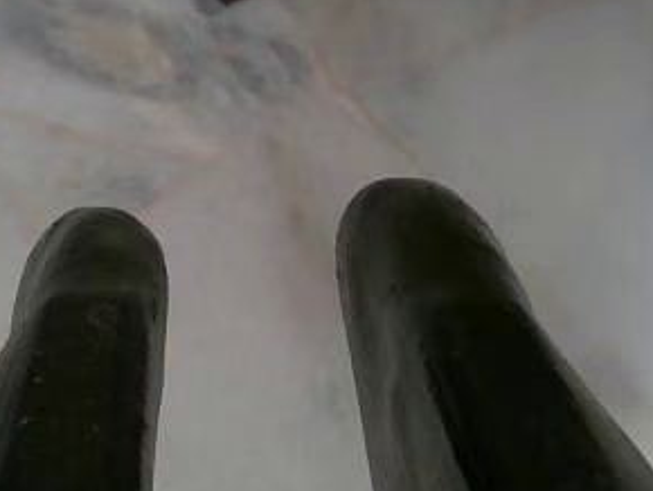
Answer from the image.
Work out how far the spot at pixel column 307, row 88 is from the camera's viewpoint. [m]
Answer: 0.716 metres
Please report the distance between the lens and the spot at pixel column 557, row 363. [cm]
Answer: 8.1 centimetres
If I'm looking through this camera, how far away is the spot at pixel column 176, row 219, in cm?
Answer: 68.4 centimetres
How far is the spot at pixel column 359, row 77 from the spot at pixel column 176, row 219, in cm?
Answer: 18.2 centimetres
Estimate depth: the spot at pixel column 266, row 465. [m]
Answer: 0.654 metres
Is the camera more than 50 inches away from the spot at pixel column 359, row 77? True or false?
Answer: False
